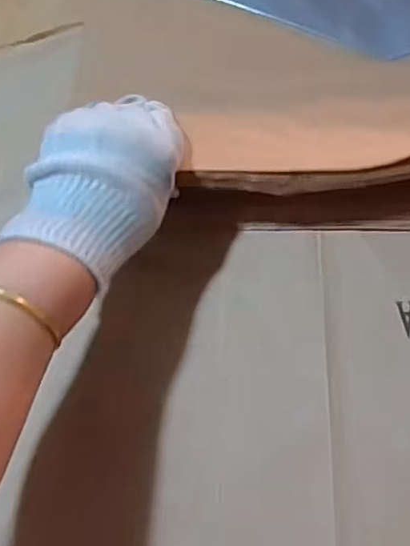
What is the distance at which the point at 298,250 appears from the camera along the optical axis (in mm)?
442

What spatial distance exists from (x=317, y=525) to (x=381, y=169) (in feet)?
0.768

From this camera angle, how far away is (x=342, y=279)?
435 millimetres

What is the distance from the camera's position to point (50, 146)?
349 mm

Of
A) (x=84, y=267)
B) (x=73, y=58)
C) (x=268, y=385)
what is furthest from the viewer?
(x=73, y=58)

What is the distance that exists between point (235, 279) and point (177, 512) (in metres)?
0.159

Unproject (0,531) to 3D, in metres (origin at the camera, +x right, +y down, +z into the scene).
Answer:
(-0.131, 0.164, 0.425)

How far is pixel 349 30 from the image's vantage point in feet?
1.413

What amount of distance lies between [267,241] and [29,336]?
7.78 inches

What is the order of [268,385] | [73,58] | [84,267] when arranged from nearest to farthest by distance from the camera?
[84,267] < [268,385] < [73,58]

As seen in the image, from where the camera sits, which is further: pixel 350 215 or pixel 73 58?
pixel 73 58

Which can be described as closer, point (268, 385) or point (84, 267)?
point (84, 267)

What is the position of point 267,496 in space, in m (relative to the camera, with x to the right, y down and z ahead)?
(0.043, 0.145, 0.409)

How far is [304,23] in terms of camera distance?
439 mm

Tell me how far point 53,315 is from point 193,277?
0.466ft

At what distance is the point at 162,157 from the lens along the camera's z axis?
0.359 m

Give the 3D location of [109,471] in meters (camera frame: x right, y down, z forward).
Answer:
(-0.061, 0.127, 0.415)

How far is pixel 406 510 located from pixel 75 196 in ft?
0.970

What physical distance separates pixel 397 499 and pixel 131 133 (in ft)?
0.970

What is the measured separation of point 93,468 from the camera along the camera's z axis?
0.414m

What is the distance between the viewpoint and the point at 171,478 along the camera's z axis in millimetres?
417

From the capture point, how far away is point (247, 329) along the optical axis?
43.1 cm

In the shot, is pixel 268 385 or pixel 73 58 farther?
pixel 73 58
